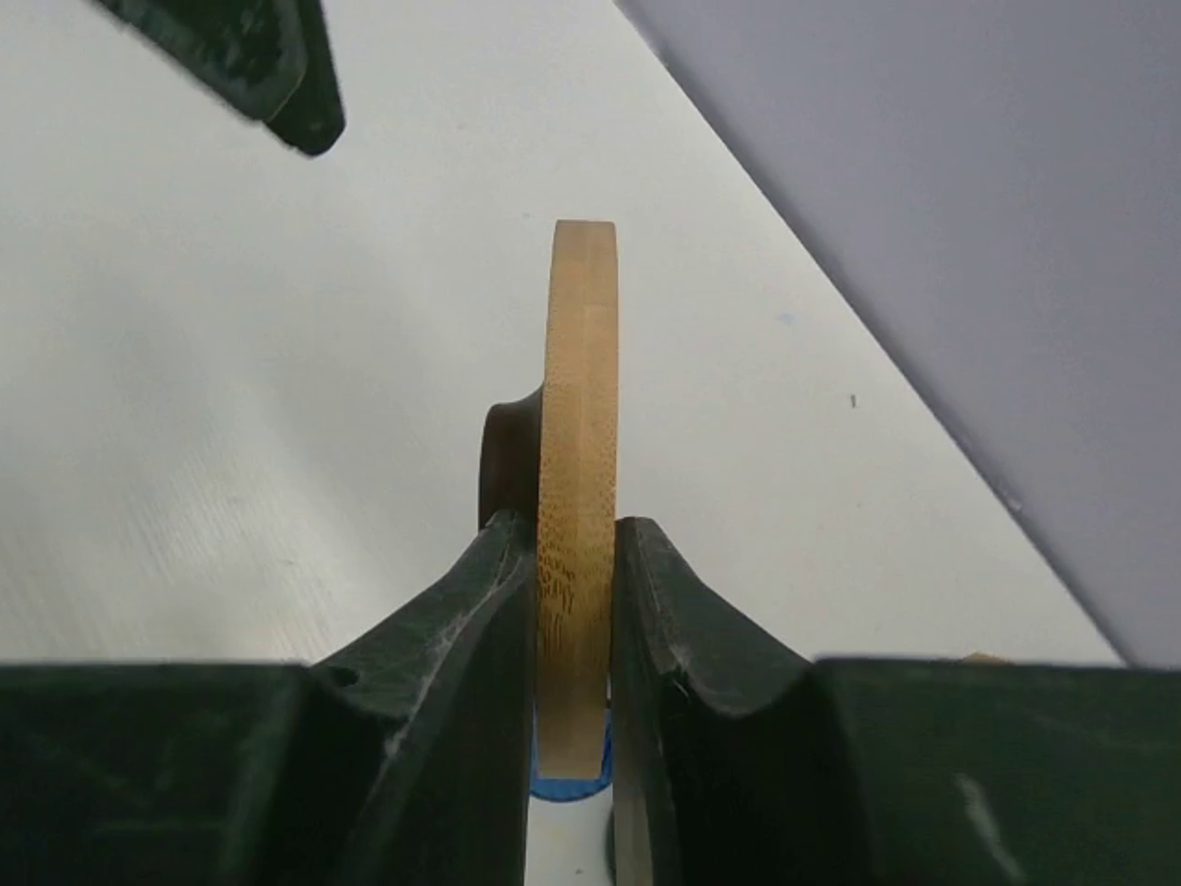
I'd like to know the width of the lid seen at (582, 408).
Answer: About 1.1 cm, judging by the image.
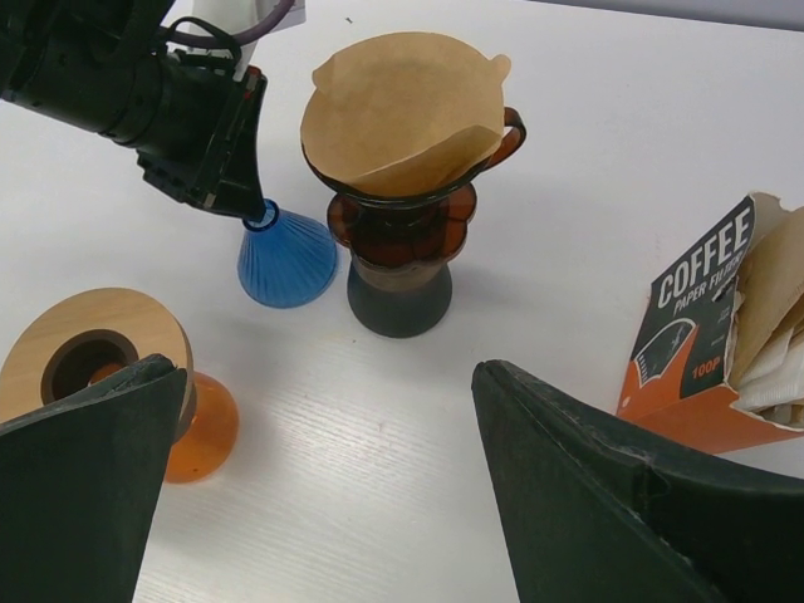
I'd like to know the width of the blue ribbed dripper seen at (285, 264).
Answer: About 8.5 cm, judging by the image.
